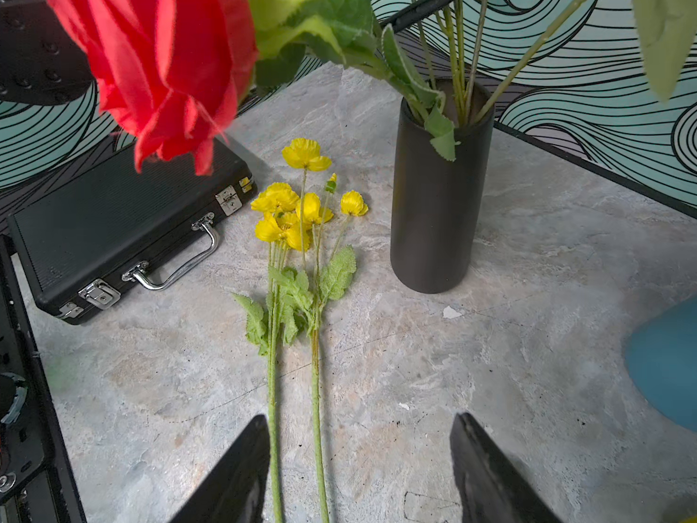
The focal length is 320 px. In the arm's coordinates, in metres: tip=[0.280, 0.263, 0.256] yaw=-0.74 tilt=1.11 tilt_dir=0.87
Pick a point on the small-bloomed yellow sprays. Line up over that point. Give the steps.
Small-bloomed yellow sprays: at (291, 203)
Spot straight below the gripper: (376, 483)
Offset right in the image ≈ -0.119 m
Offset up in the image ≈ 0.330 m
Image right, in the arm's axes = (cos(yaw), sin(yaw)) = (cos(-0.74), sin(-0.74)) = (0.738, -0.674)
Image up, in the arm's axes = (-sin(yaw), cos(yaw)) = (0.674, 0.738)
Move = offset right × image right + offset up × image up = -0.119 × (0.738, -0.674) + 0.330 × (0.674, 0.738) = (0.135, 0.324) m
Goal = tip + move = (0.280, 0.263) + (0.135, 0.324) = (0.415, 0.587) m
Length of the move = √(0.135² + 0.324²) = 0.351 m
Lined up before moving (within 0.02 m)? 0.351 ≥ 0.02, so no
